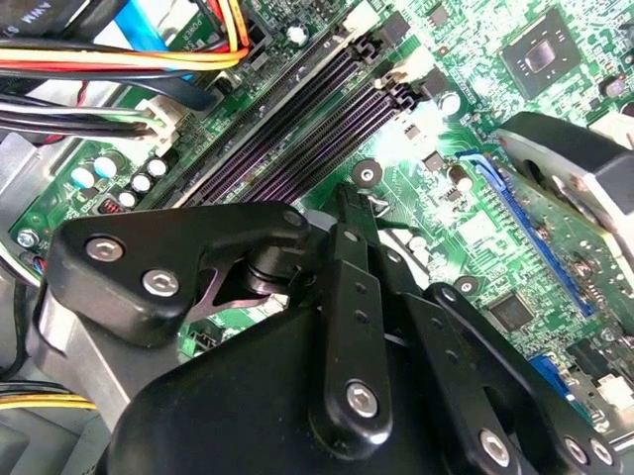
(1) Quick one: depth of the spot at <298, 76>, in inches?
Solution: 4.4 inches
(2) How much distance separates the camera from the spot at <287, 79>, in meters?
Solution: 0.125 meters
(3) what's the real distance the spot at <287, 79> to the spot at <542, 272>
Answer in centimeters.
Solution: 14.4 centimeters
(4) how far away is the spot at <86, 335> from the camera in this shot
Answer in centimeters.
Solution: 6.9 centimeters
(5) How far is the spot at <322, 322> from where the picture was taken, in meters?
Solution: 0.083 meters
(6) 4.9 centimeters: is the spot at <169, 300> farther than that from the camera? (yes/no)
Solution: yes
